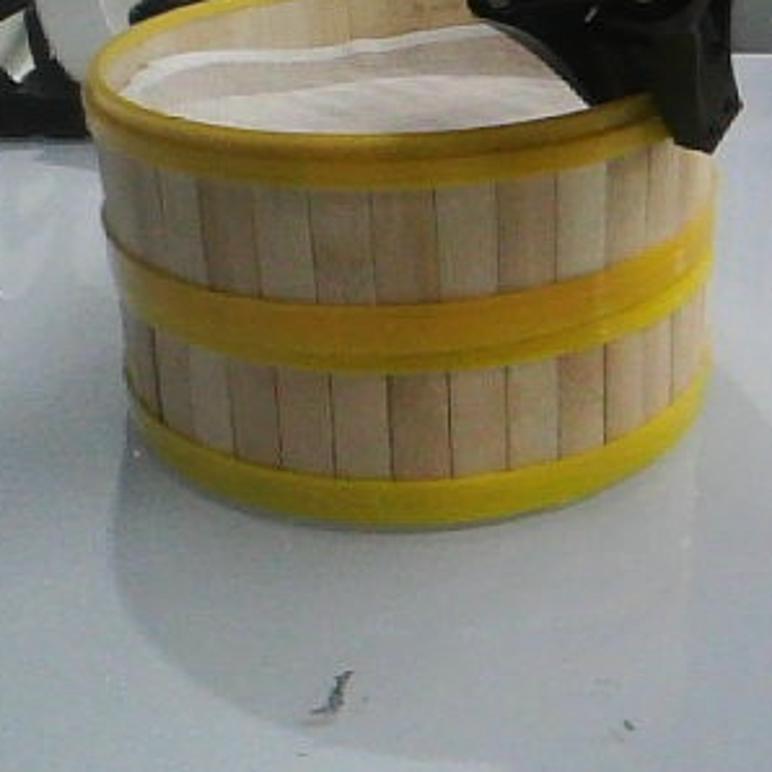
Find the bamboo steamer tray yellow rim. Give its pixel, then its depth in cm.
(387, 161), 35.1 cm
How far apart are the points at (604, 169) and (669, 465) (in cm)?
12.0
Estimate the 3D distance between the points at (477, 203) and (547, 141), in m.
0.026
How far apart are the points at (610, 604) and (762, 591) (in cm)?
4.6
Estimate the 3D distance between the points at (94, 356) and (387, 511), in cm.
18.2
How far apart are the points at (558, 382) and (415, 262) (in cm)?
6.4
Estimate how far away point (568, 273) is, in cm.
37.7
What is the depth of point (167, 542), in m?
0.401
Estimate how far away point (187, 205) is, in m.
0.372
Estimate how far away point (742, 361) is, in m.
0.511
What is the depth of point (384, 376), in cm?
38.2
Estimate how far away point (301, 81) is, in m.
0.534
